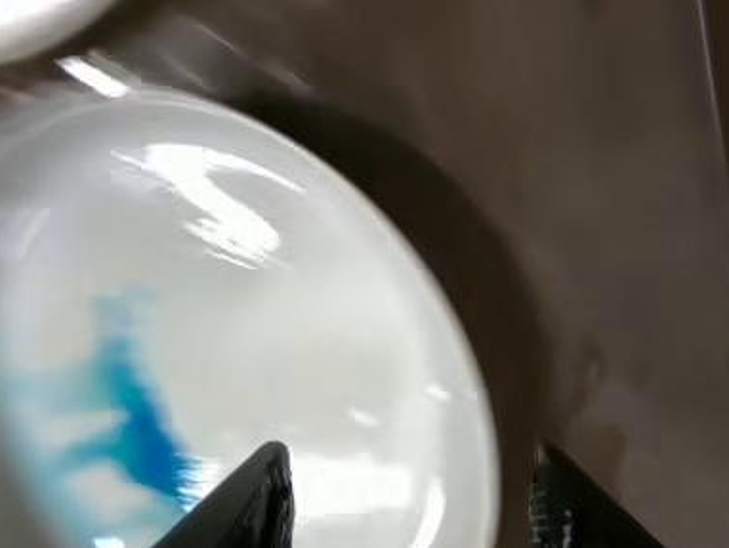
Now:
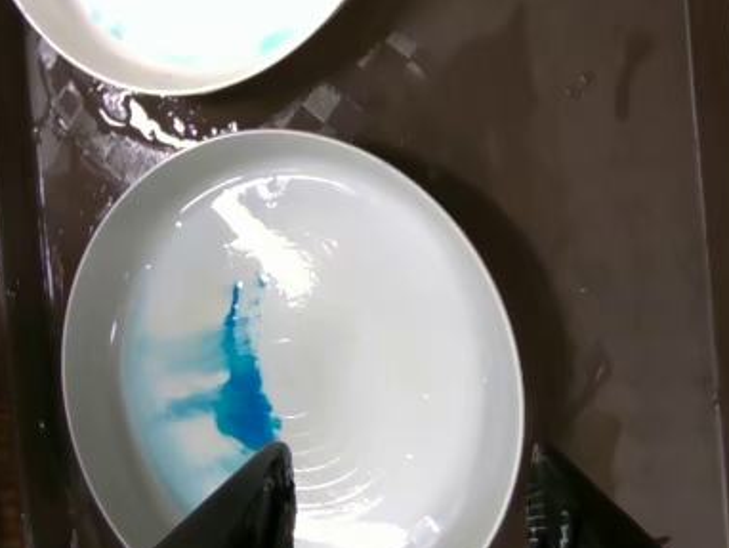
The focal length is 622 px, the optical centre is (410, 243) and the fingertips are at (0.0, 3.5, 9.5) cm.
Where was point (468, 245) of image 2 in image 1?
[398, 236]
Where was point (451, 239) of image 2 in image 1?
[375, 229]
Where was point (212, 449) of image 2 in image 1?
[125, 502]
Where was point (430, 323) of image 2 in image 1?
[362, 329]
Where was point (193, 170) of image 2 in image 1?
[22, 153]
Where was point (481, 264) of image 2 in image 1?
[417, 258]
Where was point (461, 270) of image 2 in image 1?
[392, 263]
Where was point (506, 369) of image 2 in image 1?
[466, 385]
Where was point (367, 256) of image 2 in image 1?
[270, 248]
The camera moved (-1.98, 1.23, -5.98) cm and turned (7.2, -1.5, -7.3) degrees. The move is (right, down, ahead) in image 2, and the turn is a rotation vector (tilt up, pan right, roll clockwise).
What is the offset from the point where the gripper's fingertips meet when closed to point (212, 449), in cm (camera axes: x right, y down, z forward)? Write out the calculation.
In image 1: (125, 502)
Lens distortion: small
Corrected for the turn = (125, 502) rotated by (-7.2, 1.5, 7.3) degrees = (91, 555)
Shift in x = 91 − 212 = -121 px
Pixels from centre = 91 − 410 = -319 px
Depth = (focal length × move right − pixels from centre × move ahead) / shift = (622 × (-1.98) − (-319) × (-5.98)) / (-121) = (-1231.56 − 1907.62) / (-121) = -3139.18 / (-121) = 25.9 cm
Right of the camera = (x − centre x) × depth / focal length = (212 − 410) × 25.9 / 622 = -8.2 cm
Down from the camera = (y − centre y) × depth / focal length = (449 − 243) × 25.9 / 622 = 8.6 cm
Offset = (right, down, depth) − fingertips = (-8.2, 8.6, 25.9) − (0.0, 3.5, 9.5) = (-8.2, 5.1, 16.4) cm
Is that point where the fingertips would close? no
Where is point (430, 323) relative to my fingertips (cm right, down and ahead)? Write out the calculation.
In image 1: (362, 329)
Lens distortion: small
Corrected for the turn = (362, 329) rotated by (-7.2, 1.5, 7.3) degrees = (361, 404)
Shift in y = 404 − 323 = 81 px
Pixels from centre = 404 − 243 = 161 px
Depth = (focal length × move down − pixels from centre × move ahead) / shift = (622 × 1.23 − 161 × (-5.98)) / 81 = (765.06 − (-962.78)) / 81 = 1727.84 / 81 = 21.3 cm
Right of the camera = (x − centre x) × depth / focal length = (430 − 410) × 21.3 / 622 = 0.7 cm
Down from the camera = (y − centre y) × depth / focal length = (323 − 243) × 21.3 / 622 = 2.7 cm
Offset = (right, down, depth) − fingertips = (0.7, 2.7, 21.3) − (0.0, 3.5, 9.5) = (0.7, -0.8, 11.8) cm
Is that point where the fingertips would close? no
